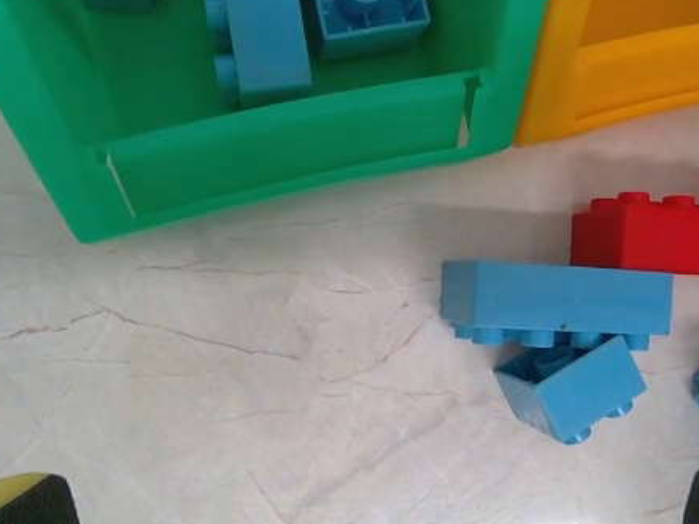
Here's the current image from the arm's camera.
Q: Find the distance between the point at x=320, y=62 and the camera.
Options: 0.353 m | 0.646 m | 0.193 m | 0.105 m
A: 0.193 m
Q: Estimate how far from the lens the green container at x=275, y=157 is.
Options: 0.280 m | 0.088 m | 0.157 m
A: 0.157 m
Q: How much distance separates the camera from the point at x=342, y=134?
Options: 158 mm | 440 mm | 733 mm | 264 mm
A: 158 mm
